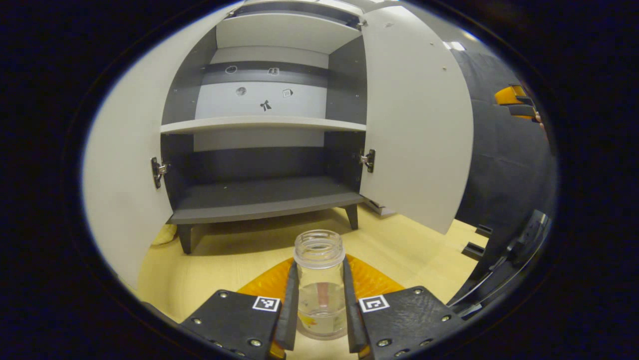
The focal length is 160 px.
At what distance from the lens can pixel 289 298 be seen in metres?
0.070

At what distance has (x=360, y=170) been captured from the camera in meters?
0.414

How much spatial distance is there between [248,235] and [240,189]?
15.0 cm

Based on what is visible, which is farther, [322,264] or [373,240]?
[373,240]

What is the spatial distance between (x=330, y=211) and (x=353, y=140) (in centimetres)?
29.9

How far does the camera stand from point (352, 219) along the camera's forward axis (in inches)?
18.34

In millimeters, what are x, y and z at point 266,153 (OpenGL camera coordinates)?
(-177, 112, -510)

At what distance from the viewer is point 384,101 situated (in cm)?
29.3

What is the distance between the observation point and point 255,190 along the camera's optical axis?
0.404 metres

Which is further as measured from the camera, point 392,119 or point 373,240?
point 373,240

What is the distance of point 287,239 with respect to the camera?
0.404 m

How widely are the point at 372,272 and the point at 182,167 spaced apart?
1.638ft

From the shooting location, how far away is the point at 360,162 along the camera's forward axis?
402 mm

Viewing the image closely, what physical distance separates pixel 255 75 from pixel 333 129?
36.6 cm

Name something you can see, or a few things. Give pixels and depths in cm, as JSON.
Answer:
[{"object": "cabinet", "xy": [264, 200], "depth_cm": 35.2}]

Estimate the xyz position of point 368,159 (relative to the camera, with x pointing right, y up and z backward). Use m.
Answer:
(0.119, 0.065, -0.367)

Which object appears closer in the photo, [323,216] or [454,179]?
[454,179]

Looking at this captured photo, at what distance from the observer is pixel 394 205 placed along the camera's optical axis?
1.039 feet
